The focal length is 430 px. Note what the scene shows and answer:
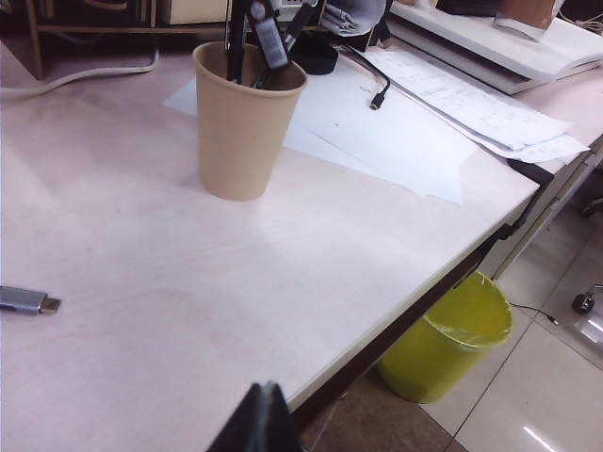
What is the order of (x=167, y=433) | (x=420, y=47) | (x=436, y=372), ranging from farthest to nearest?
1. (x=436, y=372)
2. (x=420, y=47)
3. (x=167, y=433)

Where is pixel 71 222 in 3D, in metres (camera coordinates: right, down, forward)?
(-0.145, -0.003, 0.262)

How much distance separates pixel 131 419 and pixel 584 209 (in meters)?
2.24

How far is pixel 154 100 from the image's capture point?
0.40 metres

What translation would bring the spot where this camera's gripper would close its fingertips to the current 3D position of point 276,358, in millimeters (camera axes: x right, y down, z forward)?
(-8, 32, 132)

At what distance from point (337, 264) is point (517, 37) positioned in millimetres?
734

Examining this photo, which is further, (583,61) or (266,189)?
(583,61)

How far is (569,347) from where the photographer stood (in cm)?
127.8

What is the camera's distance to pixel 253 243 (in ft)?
0.95

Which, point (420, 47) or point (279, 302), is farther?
point (420, 47)

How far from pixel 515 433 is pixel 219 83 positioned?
3.565 feet

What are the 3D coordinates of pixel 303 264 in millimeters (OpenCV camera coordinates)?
(-4, 25, 286)

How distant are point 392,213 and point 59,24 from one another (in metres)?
0.32

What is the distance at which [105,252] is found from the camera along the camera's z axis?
251mm

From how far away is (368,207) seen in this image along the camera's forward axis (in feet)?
1.17

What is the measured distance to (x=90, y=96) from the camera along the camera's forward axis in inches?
14.84

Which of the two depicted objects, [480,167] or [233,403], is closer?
[233,403]

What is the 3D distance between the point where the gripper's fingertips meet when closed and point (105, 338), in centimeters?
14.9

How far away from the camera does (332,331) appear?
0.25 meters

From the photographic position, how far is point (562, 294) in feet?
4.81

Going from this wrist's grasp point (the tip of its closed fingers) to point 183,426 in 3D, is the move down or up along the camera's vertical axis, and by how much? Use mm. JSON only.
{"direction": "down", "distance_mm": 50}

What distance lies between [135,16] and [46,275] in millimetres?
279

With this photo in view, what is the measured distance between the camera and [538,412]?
1.07 meters

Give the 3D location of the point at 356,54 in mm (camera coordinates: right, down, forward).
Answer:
(72, -263, 652)

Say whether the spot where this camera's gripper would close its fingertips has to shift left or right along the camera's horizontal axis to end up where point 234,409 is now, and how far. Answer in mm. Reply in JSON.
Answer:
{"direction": "left", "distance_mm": 26}

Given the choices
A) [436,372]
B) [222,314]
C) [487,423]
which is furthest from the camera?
[487,423]

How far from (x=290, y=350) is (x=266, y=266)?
0.06m
